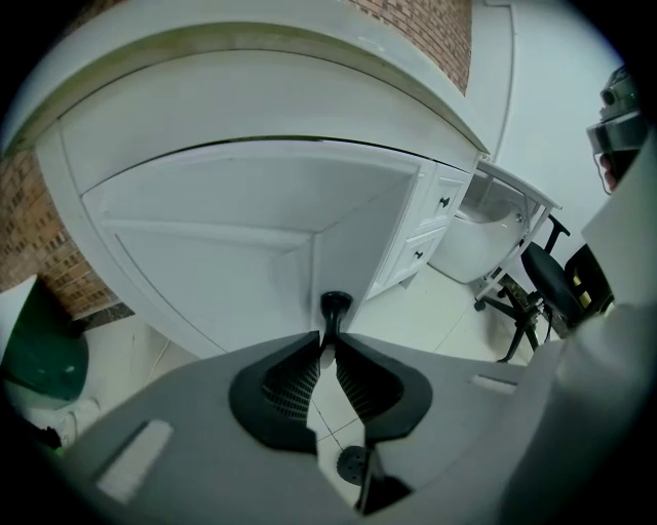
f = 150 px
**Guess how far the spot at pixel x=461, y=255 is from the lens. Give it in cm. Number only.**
81

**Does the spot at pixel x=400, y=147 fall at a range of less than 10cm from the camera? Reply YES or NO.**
NO

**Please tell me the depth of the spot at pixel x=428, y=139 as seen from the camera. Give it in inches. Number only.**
9

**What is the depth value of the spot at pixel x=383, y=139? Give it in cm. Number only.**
19

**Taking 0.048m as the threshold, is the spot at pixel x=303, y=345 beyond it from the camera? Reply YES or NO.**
YES

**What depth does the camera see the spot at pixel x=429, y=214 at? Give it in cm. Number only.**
41

